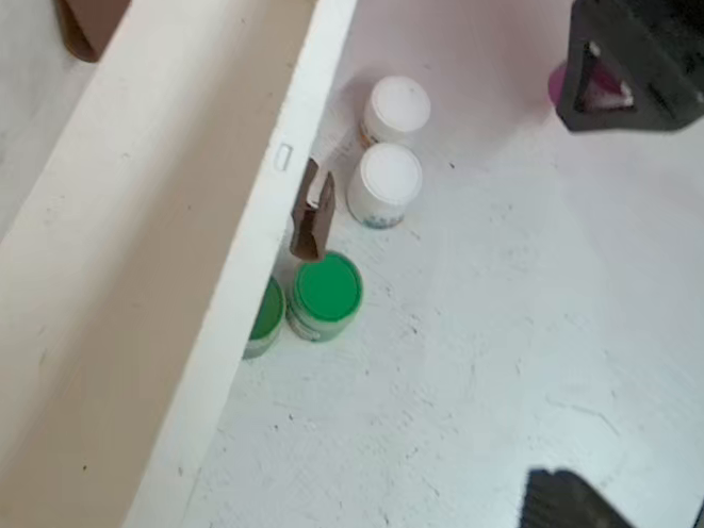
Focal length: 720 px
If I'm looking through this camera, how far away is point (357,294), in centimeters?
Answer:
33.9 cm.
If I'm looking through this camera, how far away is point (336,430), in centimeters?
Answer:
35.2 cm.
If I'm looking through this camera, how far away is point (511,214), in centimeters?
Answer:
40.6 cm.
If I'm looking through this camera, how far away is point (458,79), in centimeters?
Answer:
42.4 cm.
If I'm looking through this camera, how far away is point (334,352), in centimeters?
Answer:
36.2 cm.
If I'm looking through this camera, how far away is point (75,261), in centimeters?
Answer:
26.8 cm.
